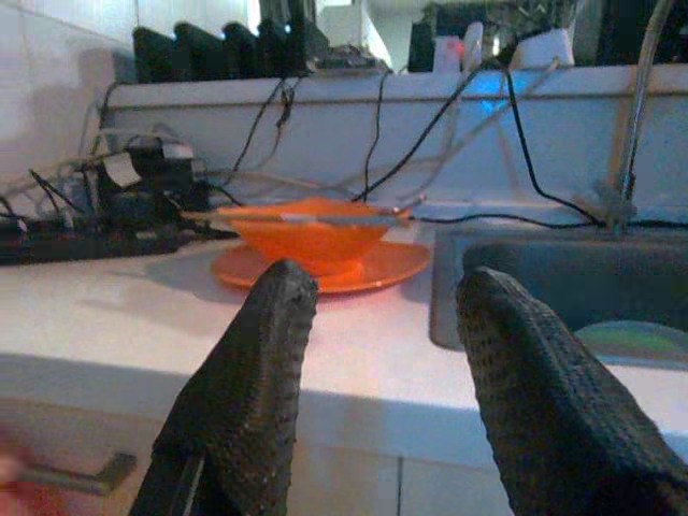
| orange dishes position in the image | 313,235 |
